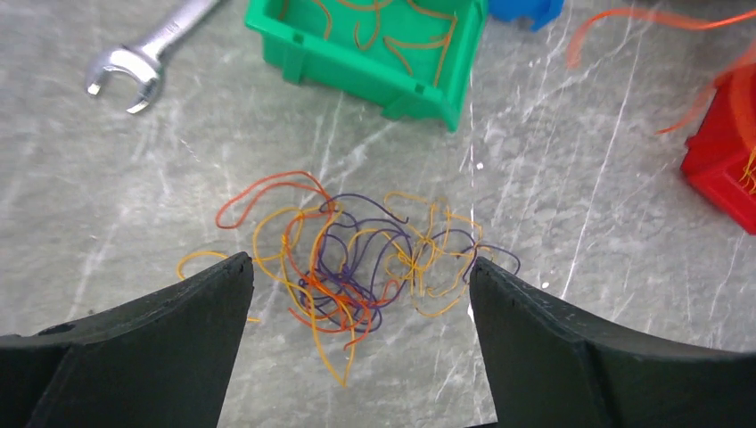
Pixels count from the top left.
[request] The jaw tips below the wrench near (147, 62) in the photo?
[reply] yes
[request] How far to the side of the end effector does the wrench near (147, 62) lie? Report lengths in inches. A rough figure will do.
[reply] 7 in left
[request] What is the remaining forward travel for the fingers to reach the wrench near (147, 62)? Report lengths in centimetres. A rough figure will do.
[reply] about 19 cm
